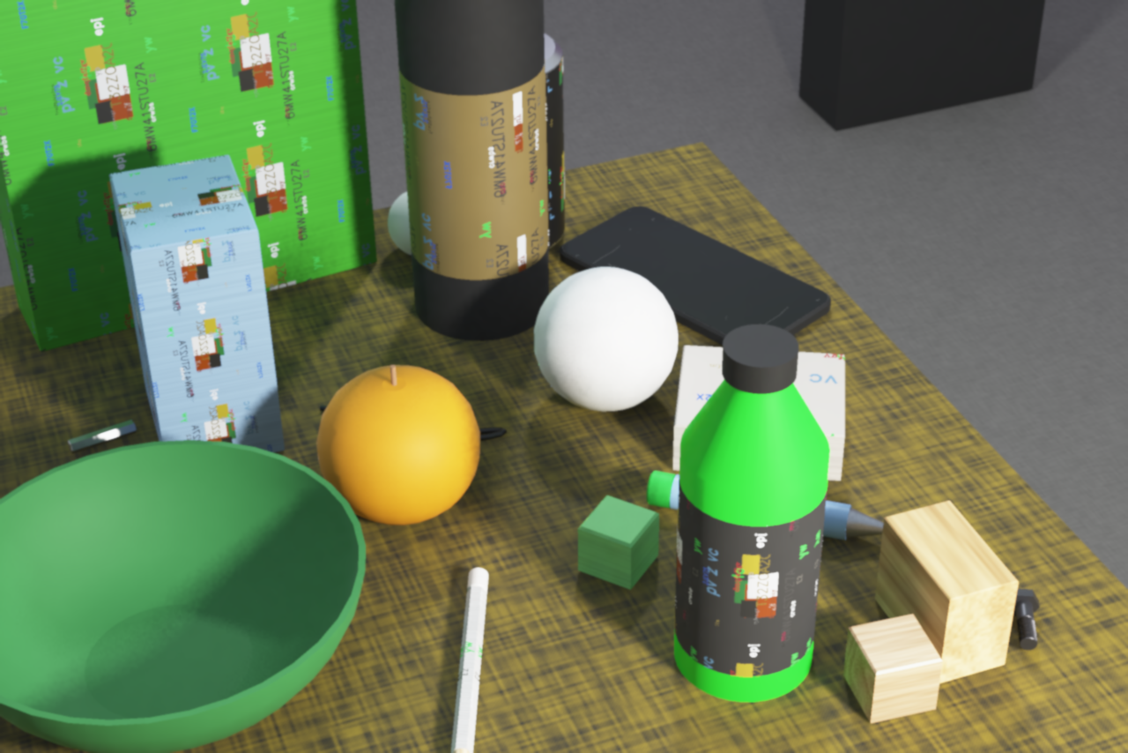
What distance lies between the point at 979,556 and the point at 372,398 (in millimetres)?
285

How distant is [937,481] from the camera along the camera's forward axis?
3.120ft

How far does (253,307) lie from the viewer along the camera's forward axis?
3.028 ft

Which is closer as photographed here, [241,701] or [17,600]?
[241,701]

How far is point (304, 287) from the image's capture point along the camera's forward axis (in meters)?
1.101

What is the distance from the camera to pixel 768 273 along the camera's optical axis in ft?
3.583

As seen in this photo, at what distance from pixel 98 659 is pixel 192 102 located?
1.035 feet

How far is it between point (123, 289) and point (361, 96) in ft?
0.552

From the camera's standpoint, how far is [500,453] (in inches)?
38.32

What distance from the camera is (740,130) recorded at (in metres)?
2.631

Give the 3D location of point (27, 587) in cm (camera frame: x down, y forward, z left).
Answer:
(9.5, 86.1, 24.0)

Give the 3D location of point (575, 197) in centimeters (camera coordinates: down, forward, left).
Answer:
(-11.0, 118.1, -0.7)

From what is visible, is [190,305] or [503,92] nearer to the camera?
[190,305]

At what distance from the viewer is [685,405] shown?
957mm

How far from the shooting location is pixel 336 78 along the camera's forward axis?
41.14 inches

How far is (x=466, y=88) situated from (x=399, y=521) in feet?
0.731

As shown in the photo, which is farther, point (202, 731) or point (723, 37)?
point (723, 37)
